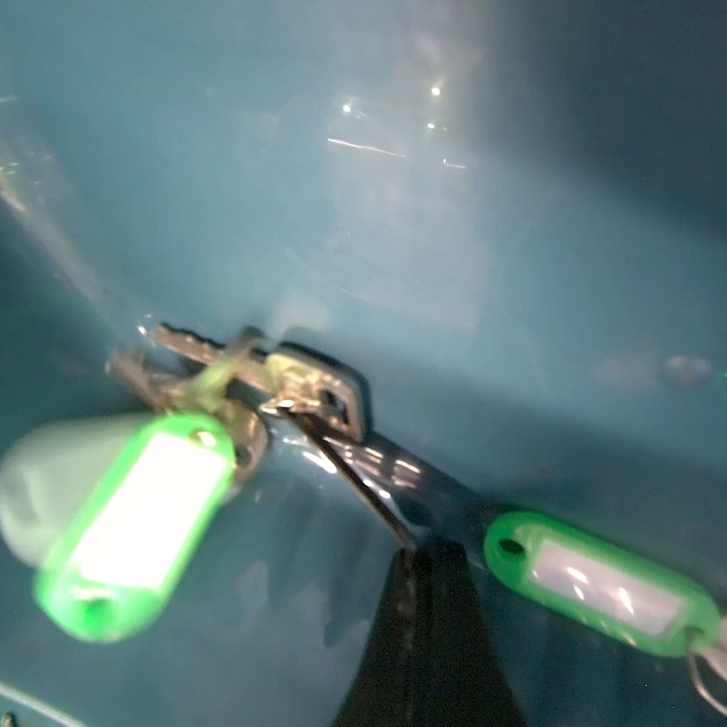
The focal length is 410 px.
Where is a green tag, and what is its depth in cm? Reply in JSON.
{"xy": [610, 589], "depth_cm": 9.2}
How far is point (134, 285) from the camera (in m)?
0.088
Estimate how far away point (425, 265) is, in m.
0.066
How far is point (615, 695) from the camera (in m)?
0.094
